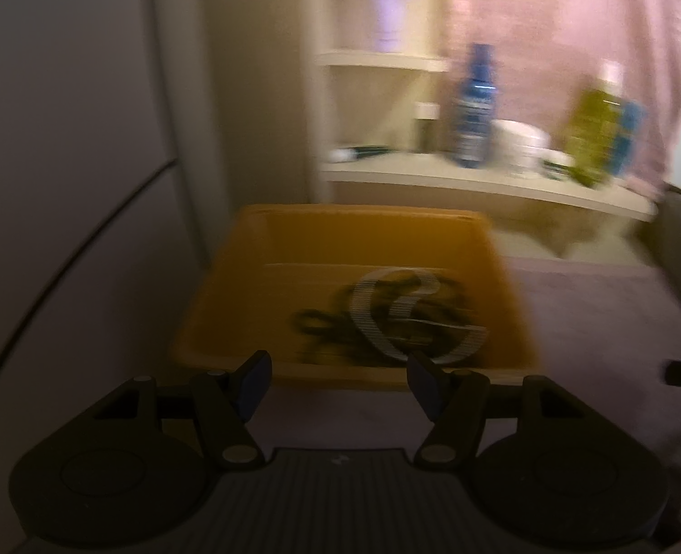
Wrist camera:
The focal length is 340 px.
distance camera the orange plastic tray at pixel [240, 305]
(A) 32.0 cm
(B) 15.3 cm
A
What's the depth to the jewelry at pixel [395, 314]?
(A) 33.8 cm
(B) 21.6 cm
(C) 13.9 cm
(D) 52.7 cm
A
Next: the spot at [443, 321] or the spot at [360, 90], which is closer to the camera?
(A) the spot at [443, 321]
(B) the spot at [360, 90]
A
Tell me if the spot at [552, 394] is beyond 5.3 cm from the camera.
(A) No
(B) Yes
B
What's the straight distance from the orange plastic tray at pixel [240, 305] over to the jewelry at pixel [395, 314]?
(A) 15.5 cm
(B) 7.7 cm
A
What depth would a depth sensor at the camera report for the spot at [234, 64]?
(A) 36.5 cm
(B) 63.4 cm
A
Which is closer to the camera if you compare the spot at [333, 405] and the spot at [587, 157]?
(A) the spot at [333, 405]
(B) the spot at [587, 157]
A
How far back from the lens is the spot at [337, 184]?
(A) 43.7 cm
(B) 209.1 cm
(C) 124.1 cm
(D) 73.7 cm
A
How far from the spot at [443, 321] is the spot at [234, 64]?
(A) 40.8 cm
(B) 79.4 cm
A
